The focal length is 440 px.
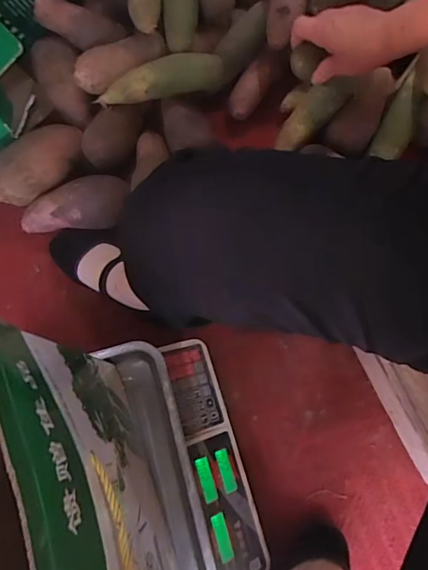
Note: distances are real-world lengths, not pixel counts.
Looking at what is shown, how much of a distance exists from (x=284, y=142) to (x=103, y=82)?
29.8 centimetres

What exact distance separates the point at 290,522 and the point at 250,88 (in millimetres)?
668

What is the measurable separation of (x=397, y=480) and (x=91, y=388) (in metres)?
0.468

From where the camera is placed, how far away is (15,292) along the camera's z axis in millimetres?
700

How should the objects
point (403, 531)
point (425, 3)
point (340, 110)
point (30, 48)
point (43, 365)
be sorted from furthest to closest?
point (30, 48) > point (340, 110) > point (403, 531) > point (425, 3) > point (43, 365)

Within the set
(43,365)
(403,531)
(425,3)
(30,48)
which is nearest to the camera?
(43,365)

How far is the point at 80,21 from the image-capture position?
0.706 metres

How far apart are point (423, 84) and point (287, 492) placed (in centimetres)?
63.3

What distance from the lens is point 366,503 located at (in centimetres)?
62.5

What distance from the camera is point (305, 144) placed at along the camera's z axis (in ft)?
2.275

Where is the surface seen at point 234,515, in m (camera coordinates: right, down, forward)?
(0.027, 0.302, 0.576)

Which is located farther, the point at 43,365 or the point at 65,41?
the point at 65,41

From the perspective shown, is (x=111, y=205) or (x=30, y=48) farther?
(x=30, y=48)

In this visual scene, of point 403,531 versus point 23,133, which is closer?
point 403,531

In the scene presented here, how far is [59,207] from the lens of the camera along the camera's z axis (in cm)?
66.1

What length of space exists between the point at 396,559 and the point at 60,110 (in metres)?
0.851

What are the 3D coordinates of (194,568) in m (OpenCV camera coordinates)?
(-0.023, 0.341, 0.528)

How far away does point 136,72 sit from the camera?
66.8cm

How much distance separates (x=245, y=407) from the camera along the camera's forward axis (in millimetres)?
659

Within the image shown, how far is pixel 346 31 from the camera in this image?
0.488 m

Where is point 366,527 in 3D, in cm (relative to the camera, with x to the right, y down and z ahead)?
(21.5, 34.2, 61.8)

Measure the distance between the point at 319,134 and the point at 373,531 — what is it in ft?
1.942

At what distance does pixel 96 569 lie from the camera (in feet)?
0.847
